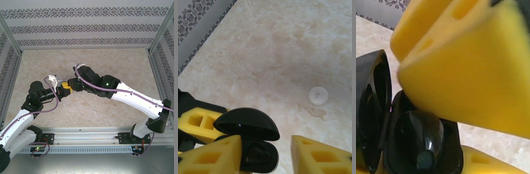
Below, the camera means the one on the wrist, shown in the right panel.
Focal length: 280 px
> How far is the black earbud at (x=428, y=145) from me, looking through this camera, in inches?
It's about 2.5 in away.
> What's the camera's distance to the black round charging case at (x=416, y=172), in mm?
About 64 mm from the camera.
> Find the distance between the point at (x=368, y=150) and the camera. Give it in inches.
Its depth is about 2.6 in.
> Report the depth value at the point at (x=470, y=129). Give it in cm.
Estimated at 53.9 cm.
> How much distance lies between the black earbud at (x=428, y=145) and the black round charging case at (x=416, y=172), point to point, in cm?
approx 0.7 cm
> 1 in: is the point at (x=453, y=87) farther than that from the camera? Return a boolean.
True
